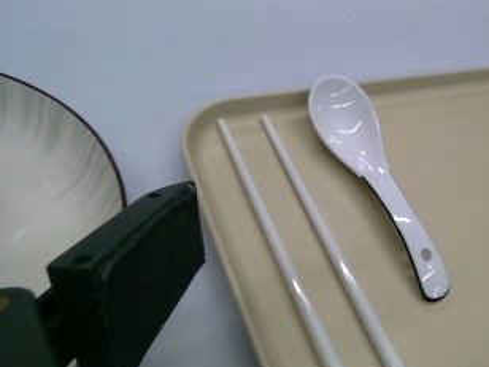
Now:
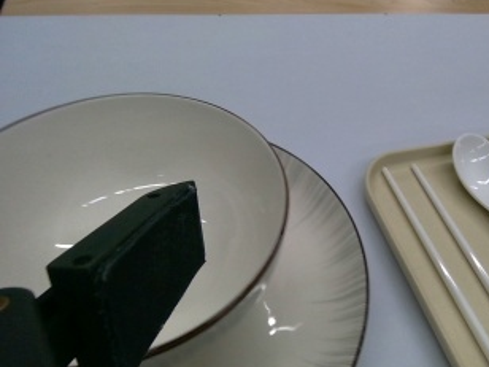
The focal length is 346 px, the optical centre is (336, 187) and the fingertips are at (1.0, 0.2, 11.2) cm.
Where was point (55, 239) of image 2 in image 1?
out of view
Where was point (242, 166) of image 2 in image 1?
out of view
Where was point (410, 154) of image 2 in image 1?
[256, 103]
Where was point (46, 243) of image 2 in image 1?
out of view
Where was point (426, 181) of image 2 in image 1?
[276, 136]
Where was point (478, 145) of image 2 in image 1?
[342, 89]
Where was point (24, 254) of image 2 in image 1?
out of view
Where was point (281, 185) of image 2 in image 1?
out of view
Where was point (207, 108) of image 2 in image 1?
out of view
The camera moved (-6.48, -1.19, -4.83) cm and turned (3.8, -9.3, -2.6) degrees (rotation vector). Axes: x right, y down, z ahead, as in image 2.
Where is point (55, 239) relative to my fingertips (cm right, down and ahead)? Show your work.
In image 1: out of view, so can't triangulate
Depth by eye: about 16.8 cm
Right of the camera: about -13.8 cm
Down from the camera: about 2.5 cm
From the fingertips = (right, down, depth) - fingertips = (-13.8, 2.5, 16.8) - (1.0, 0.2, 11.2) = (-14.8, 2.3, 5.6) cm
Would closing now pinch that exact spot? no
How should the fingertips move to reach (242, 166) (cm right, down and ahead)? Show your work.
In image 1: out of view, so can't triangulate
Depth by eye: about 16.3 cm
Right of the camera = (x - centre x) * depth / focal length = (242 - 336) * 16.3 / 346 = -4.4 cm
Down from the camera = (y - centre y) * depth / focal length = (166 - 187) * 16.3 / 346 = -1.0 cm
From the fingertips = (right, down, depth) - fingertips = (-4.4, -1.0, 16.3) - (1.0, 0.2, 11.2) = (-5.4, -1.2, 5.1) cm
Would closing now pinch that exact spot? no
